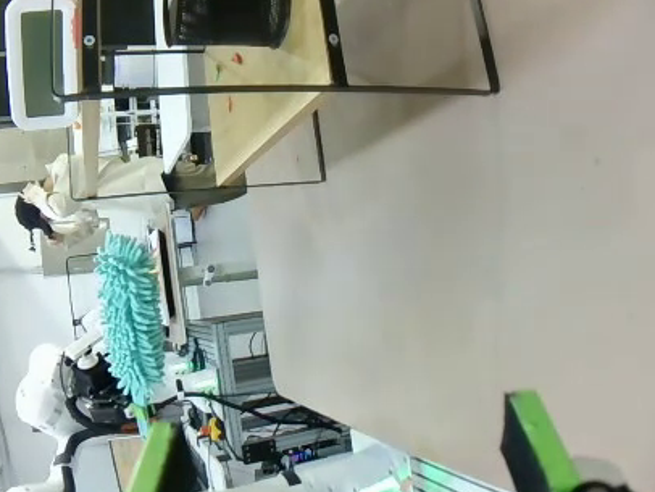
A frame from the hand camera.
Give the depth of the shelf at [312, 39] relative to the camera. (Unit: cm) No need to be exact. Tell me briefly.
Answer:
44 centimetres from the camera.
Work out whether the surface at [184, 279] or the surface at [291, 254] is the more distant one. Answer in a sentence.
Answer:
The surface at [184, 279] is farther.
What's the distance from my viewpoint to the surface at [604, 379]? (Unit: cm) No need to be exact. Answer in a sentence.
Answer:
It's 40 centimetres away.
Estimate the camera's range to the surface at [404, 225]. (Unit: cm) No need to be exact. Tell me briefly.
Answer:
Somewhere near 66 centimetres.
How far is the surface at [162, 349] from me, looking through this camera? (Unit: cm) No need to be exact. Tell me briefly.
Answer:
86 centimetres, roughly.
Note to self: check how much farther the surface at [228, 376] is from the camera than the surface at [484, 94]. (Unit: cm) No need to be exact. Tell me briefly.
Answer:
by 188 centimetres
